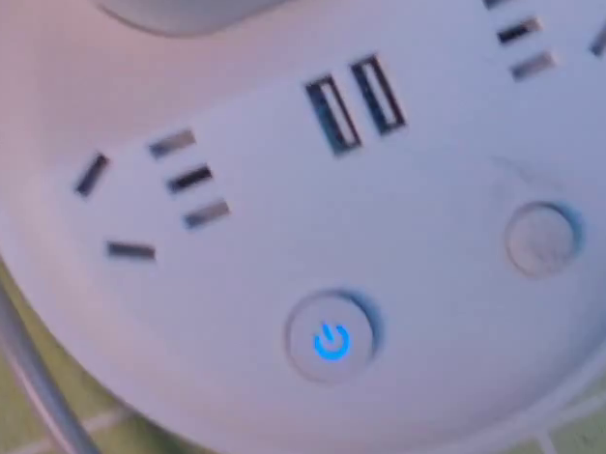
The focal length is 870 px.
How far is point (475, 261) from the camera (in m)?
0.158
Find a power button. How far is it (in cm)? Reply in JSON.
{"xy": [331, 336], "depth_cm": 15.5}
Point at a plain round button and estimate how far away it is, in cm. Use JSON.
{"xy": [541, 240], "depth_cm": 15.8}
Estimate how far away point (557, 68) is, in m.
0.156
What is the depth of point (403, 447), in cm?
16.5
